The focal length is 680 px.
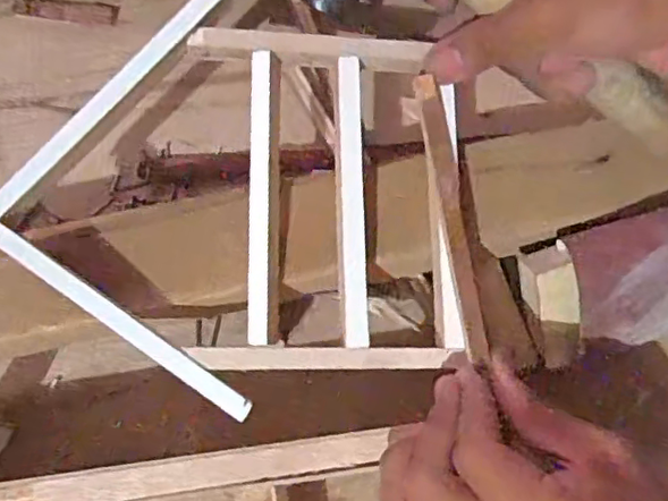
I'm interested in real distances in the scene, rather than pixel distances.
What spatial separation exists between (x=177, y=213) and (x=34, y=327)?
81mm

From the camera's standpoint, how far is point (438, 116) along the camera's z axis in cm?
31.5

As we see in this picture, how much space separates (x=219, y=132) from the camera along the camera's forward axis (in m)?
0.41

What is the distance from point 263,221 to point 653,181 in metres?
0.20

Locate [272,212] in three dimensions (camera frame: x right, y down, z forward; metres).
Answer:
(-0.029, -0.018, 0.315)

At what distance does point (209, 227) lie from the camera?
1.050ft

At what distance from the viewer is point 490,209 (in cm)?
34.3

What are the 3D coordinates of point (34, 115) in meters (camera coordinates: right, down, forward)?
(-0.179, -0.081, 0.404)

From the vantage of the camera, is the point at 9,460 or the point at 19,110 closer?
the point at 9,460

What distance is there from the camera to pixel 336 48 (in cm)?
32.1

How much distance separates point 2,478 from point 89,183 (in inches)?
6.66

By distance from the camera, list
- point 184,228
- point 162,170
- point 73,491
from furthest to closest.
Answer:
point 162,170 > point 184,228 > point 73,491

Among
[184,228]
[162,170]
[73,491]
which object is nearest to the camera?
[73,491]

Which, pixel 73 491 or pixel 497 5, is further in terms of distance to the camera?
pixel 497 5

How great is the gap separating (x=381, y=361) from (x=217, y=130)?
0.610 feet

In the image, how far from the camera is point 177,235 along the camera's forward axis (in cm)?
31.7

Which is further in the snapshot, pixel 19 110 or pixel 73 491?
pixel 19 110

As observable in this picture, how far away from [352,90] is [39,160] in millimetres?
145

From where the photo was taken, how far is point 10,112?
0.40m

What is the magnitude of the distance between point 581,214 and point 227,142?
20.4 centimetres

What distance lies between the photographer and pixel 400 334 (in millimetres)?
373

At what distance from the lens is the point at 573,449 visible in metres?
0.27

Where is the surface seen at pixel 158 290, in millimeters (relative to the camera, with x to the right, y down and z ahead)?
(-80, 18, 307)
